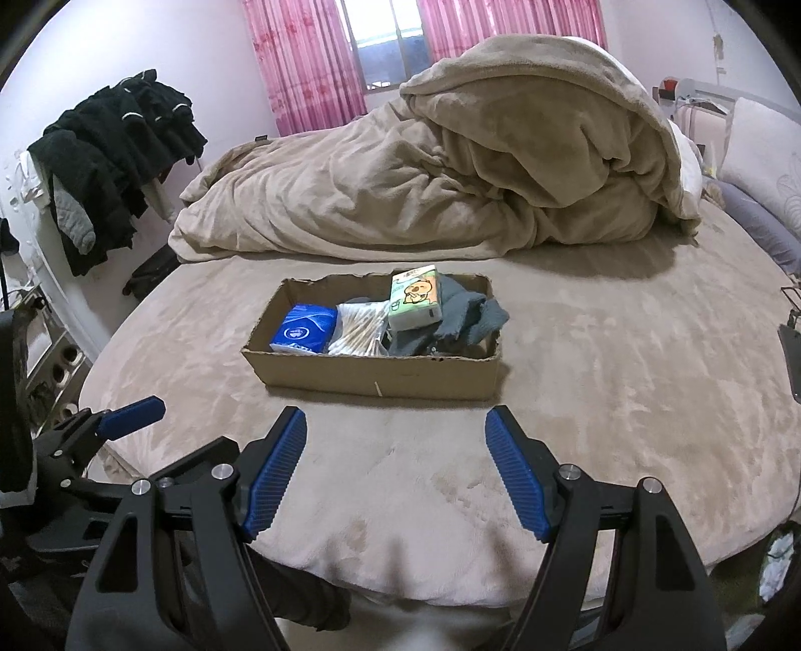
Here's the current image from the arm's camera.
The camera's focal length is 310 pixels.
With fingers that open to 5.8 cm, is the green tissue pack too wide for the gripper to close around it? Answer: No.
Looking at this image, is the grey cloth located at <468, 313> placed to the right or the left of the blue packet? Answer: right
what's the camera-frame offset from the grey cloth located at <468, 313> to the cardboard box located at <373, 376> (left/right, up/down, forward/back)? [cm] No need to be exact. Use signs: + is left and down and forward. Answer: (8, 6, 2)
